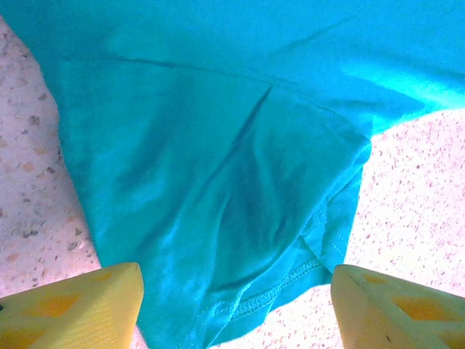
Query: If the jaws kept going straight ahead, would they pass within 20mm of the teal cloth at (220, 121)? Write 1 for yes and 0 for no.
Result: 0
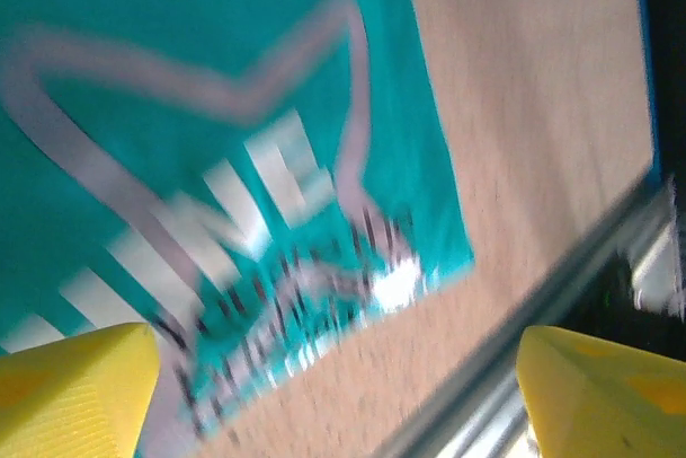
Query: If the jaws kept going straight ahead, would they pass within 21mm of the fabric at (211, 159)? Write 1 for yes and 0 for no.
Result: 0
